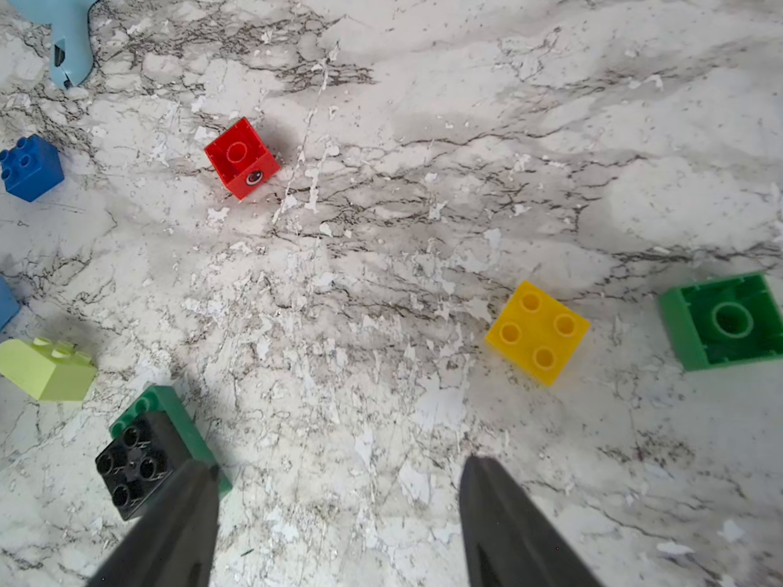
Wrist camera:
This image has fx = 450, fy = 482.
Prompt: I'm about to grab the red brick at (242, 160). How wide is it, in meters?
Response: Probably around 0.032 m.

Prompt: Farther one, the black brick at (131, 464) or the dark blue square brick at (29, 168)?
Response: I think the dark blue square brick.

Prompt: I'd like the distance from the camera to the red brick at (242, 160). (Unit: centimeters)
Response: It's roughly 26.4 cm from the lens.

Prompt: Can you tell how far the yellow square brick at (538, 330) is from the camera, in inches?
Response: 7.8 in from the camera.

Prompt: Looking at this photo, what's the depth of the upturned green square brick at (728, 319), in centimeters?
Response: 18.3 cm.

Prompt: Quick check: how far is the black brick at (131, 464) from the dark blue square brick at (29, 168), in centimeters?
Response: Just about 20.8 cm.

